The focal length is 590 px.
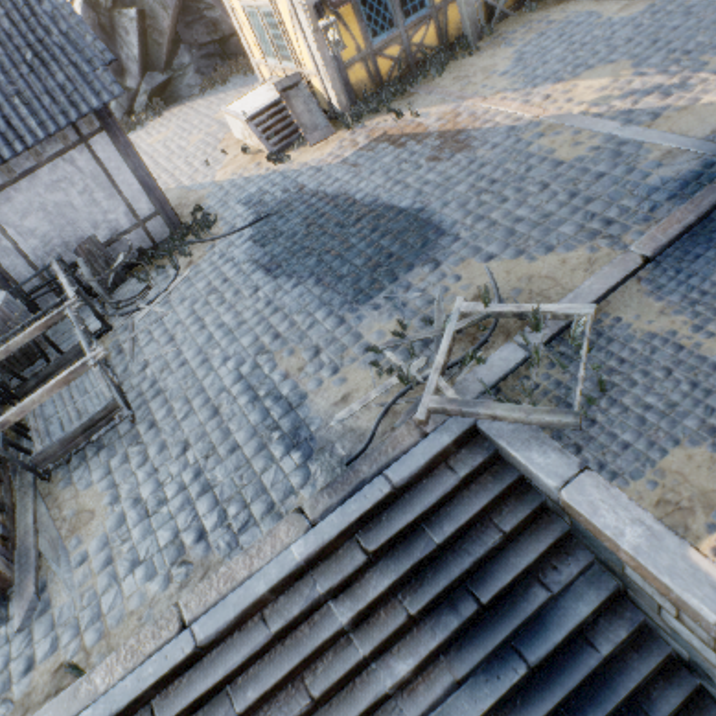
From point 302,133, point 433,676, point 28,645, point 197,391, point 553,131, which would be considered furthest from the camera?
point 302,133

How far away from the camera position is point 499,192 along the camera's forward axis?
28.0 ft

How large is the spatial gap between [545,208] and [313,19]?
5.85 m

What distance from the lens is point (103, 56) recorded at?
27.6ft

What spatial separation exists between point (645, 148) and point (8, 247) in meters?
10.1

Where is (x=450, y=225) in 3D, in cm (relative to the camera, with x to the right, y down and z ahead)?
(130, -193, 841)

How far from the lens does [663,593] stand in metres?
4.88

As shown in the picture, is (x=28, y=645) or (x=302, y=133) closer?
(x=28, y=645)

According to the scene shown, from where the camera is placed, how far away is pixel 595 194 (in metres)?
7.82

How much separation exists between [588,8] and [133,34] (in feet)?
42.0

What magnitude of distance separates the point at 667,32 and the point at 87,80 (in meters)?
9.73

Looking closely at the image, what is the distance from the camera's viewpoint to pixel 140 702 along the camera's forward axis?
5.43 m

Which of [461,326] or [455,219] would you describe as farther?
[455,219]

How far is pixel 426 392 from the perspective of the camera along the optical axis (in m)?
6.31

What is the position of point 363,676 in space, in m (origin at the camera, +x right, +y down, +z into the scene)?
(0.02, 2.79, 5.62)

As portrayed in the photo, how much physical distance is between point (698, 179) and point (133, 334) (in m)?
8.18

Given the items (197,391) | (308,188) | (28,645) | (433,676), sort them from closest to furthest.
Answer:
1. (433,676)
2. (28,645)
3. (197,391)
4. (308,188)

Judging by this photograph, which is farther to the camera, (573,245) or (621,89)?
(621,89)

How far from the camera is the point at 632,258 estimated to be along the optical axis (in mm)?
6779

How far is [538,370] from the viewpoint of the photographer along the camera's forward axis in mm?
6302

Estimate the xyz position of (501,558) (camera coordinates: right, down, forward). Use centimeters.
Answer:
(132, 184, 591)

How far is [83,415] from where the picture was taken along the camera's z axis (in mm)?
8088

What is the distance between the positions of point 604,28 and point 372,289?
7522 millimetres
